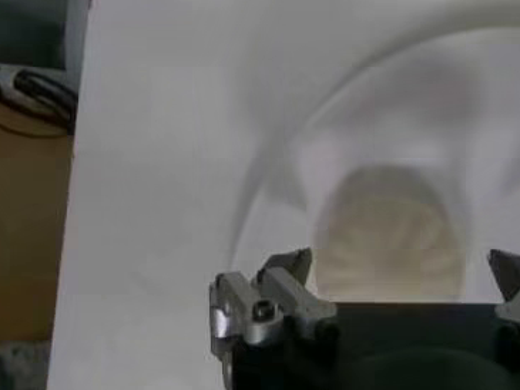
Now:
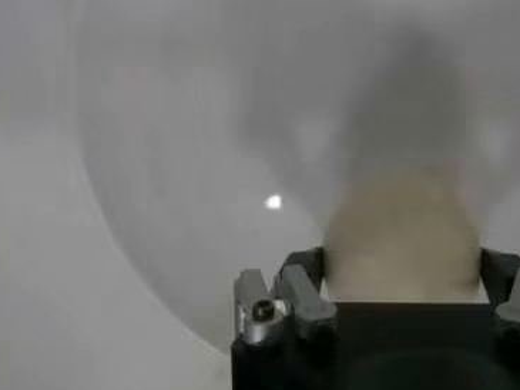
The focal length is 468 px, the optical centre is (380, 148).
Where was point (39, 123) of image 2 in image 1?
[183, 320]
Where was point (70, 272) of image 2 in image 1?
out of view
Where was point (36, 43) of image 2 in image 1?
[188, 249]
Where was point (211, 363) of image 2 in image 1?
out of view
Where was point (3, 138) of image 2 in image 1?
[150, 332]
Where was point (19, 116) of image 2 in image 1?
[166, 312]
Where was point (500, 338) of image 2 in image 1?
on the gripper
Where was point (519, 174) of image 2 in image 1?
out of view
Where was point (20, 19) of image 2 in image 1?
[177, 227]
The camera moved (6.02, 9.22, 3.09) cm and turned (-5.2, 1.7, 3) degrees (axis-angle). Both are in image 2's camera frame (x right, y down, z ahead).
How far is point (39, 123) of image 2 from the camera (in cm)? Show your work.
Same point in image 1: (183, 320)
Lens distortion: small
With the camera's turn undone = (183, 320) rotated by (5.2, -1.7, -3) degrees = (181, 285)
Disparity in y = 285 - 123 = 162 px
Pixels from centre = 285 - 148 = 137 px
Depth = (focal length * move down - pixels from centre * move ahead) / disparity = (468 * 9.22 - 137 * 3.09) / 162 = (4314.96 - 423.33) / 162 = 3891.63 / 162 = 24.0 cm
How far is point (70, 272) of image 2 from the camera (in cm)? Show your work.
Same point in image 1: out of view, so can't triangulate
Depth by eye ~ 24.5 cm
